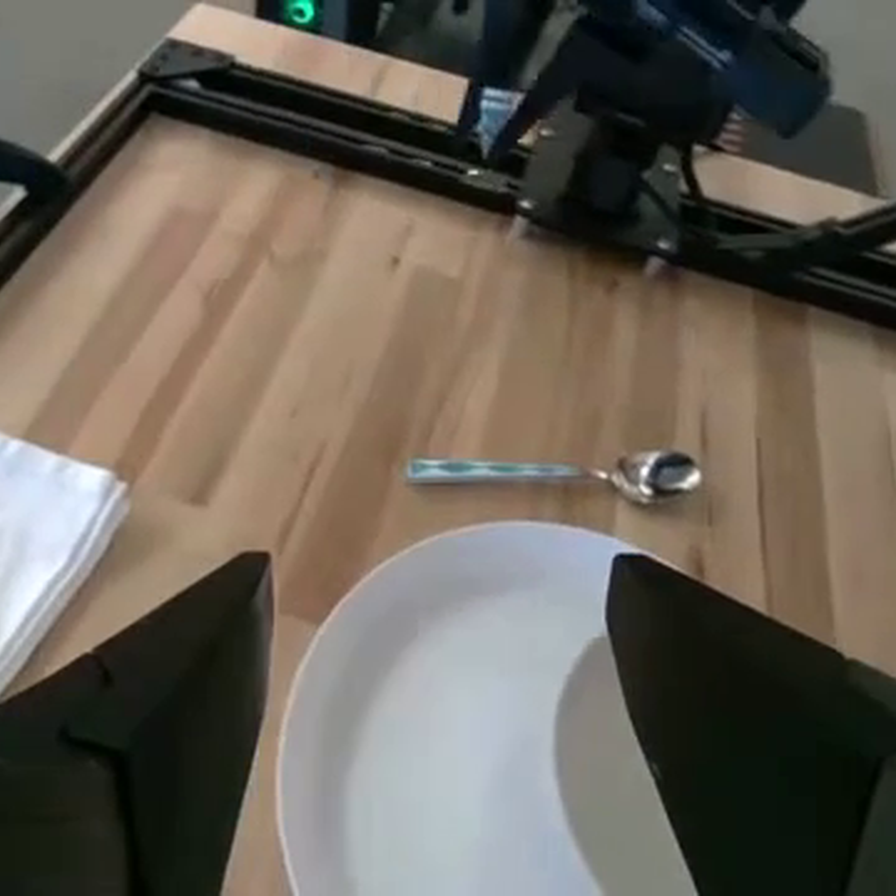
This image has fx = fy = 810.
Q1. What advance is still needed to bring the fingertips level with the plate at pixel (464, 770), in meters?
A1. 0.212 meters

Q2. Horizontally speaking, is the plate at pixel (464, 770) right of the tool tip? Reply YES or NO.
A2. YES

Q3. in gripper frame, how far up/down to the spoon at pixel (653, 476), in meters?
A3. 0.123 meters down

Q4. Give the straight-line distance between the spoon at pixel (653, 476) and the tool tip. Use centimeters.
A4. 40.8 centimeters

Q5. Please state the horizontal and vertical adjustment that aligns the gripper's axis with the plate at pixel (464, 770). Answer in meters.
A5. 0.027 meters right, 0.215 meters down

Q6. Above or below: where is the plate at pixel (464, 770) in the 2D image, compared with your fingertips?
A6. below

